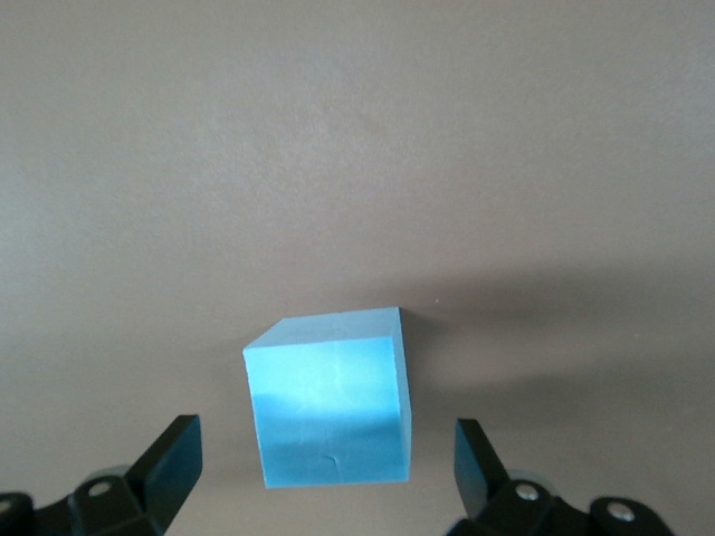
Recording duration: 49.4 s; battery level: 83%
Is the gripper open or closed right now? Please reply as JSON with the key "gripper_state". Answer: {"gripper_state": "open"}
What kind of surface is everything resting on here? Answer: It's a plain, smooth, greyish-beige surface.
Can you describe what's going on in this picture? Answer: A light blue cube sits on a plain greyish-beige surface, with shadows stretching off to its right. Two black gripper fingers with visible screws reach in from the bottom corners, one on either side of the cube.
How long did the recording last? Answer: The recording lasted 49.4 seconds.
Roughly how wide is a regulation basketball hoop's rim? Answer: About 46 cm (18 inches) across
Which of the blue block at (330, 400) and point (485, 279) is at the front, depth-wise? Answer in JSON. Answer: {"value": "blue block at (330, 400)"}
